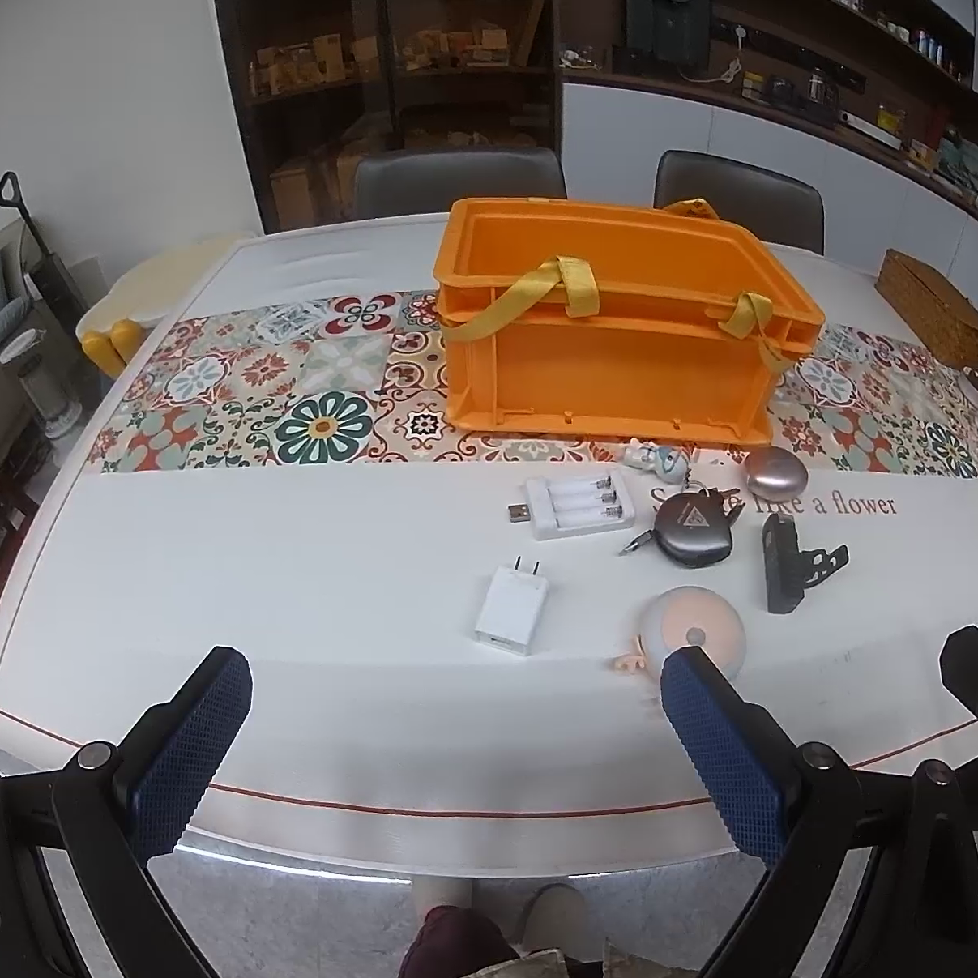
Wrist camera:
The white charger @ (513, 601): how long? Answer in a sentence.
The longest side of the white charger @ (513, 601) is approximately 49 mm.
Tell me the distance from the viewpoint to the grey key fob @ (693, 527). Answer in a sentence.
In this image, the depth of the grey key fob @ (693, 527) is roughly 315 mm.
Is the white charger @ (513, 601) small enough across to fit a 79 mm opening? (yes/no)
Yes.
